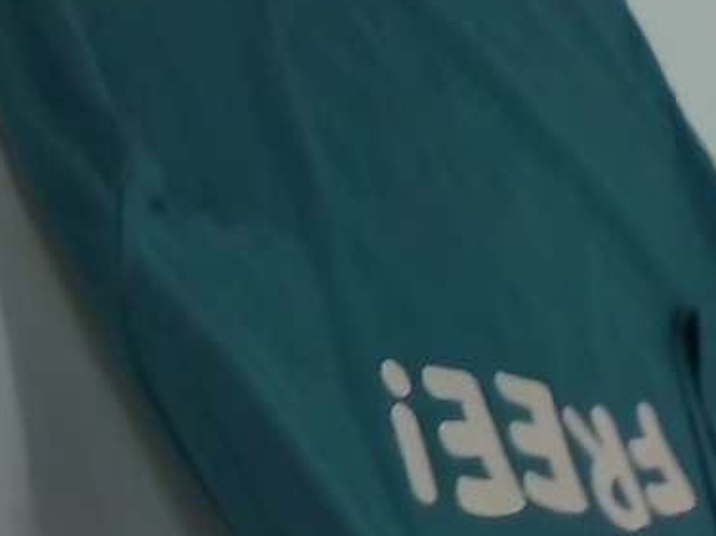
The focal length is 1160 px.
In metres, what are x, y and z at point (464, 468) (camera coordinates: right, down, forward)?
(0.035, 0.066, 0.380)

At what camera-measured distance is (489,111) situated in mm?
537

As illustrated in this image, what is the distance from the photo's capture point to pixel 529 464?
40.6 cm

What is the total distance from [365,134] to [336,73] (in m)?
0.029

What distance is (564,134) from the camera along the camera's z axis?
1.894ft

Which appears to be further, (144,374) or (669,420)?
(669,420)

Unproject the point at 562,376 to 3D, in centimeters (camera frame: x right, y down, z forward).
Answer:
(7.9, 4.2, 45.3)

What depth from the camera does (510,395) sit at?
0.421 metres

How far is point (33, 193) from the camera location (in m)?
0.314

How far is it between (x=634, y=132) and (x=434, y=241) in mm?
244

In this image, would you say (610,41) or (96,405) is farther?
(610,41)

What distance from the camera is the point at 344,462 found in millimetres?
336

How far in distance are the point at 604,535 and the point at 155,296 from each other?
200 mm

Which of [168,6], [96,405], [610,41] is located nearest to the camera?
[96,405]

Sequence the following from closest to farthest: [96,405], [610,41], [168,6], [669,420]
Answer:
1. [96,405]
2. [168,6]
3. [669,420]
4. [610,41]

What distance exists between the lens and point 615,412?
467 millimetres

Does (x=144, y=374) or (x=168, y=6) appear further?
(x=168, y=6)

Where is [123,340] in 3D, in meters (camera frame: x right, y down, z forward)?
(-0.061, 0.019, 0.297)

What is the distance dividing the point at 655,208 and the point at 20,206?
385 millimetres

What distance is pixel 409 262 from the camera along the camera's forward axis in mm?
424

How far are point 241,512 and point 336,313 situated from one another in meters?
0.105

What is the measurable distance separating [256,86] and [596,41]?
1.057ft

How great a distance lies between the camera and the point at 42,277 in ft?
0.995
